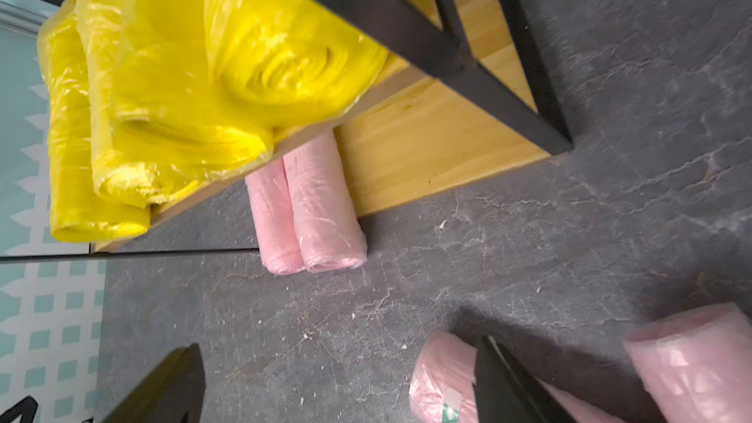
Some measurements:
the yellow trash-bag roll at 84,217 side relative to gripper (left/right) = left
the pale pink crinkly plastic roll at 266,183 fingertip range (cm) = 25.0
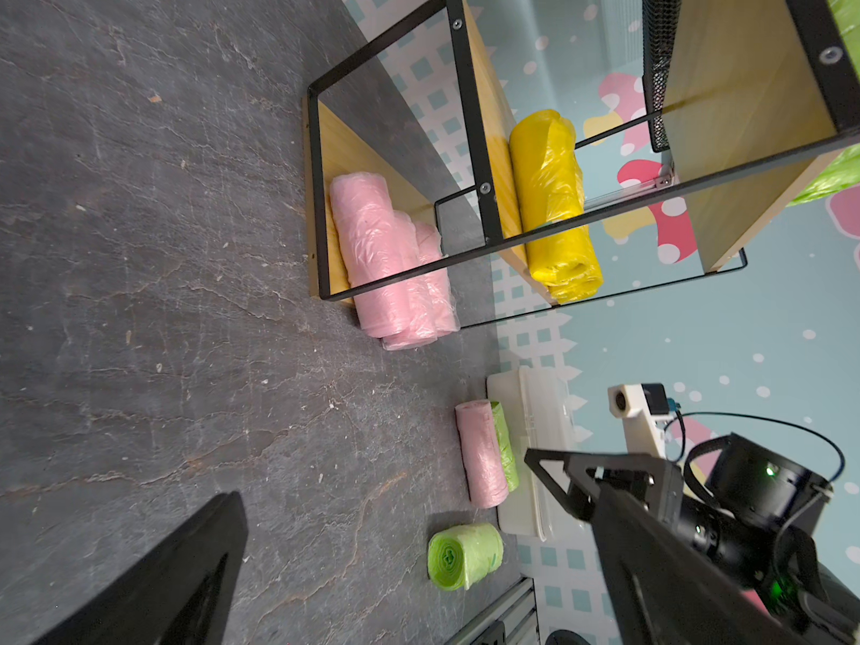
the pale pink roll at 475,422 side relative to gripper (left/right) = right
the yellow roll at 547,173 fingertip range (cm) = 28.0
